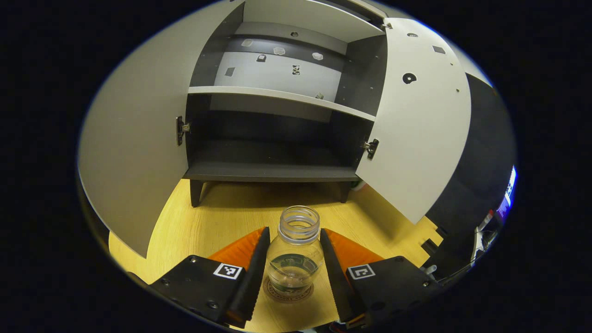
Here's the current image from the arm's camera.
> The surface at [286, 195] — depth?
The surface at [286, 195] sits about 45 centimetres away.
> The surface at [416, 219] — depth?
The surface at [416, 219] sits about 21 centimetres away.
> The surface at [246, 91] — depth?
The surface at [246, 91] sits about 21 centimetres away.
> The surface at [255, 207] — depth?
The surface at [255, 207] sits about 37 centimetres away.
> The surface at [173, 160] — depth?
The surface at [173, 160] sits about 18 centimetres away.
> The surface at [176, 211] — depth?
The surface at [176, 211] sits about 28 centimetres away.
